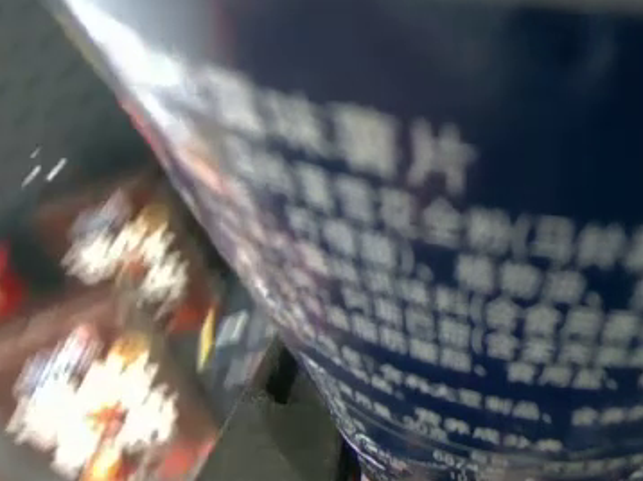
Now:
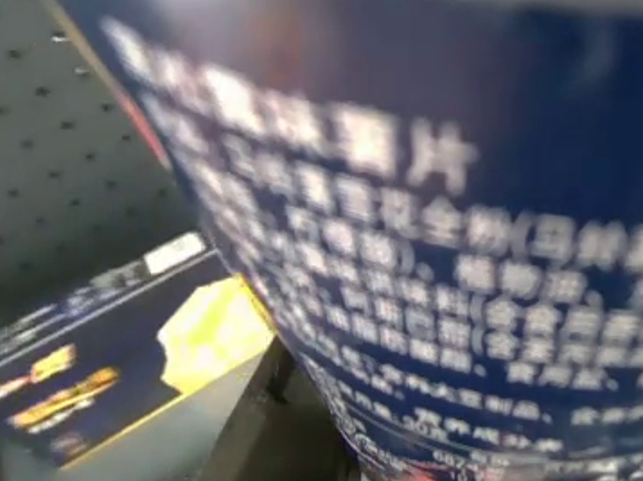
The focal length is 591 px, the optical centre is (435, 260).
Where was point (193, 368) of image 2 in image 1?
hidden
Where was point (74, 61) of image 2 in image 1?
hidden
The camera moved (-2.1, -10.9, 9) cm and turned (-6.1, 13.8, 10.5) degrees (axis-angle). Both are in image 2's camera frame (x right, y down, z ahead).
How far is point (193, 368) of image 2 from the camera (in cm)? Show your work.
Same point in image 1: hidden, so can't triangulate
Depth ≈ 35.8 cm
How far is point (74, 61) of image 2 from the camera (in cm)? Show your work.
Same point in image 1: hidden, so can't triangulate
Depth ≈ 30.3 cm
